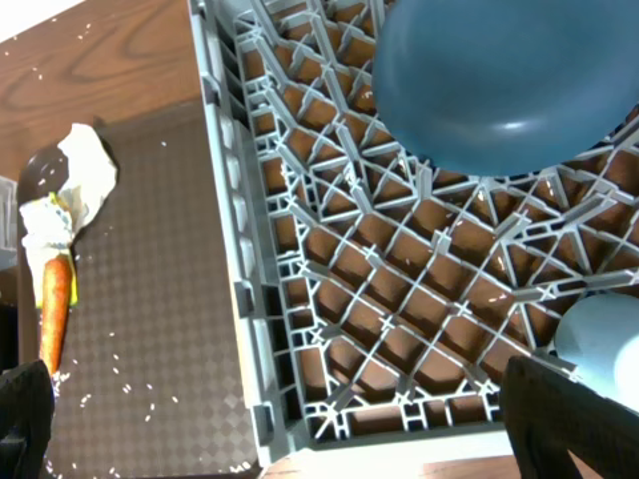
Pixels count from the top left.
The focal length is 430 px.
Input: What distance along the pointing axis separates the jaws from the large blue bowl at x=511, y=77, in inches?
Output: around 9.5 in
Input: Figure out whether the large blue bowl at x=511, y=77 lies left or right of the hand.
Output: right
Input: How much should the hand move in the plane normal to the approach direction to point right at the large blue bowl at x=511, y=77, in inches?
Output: right: 6.2 in; up: 1.9 in
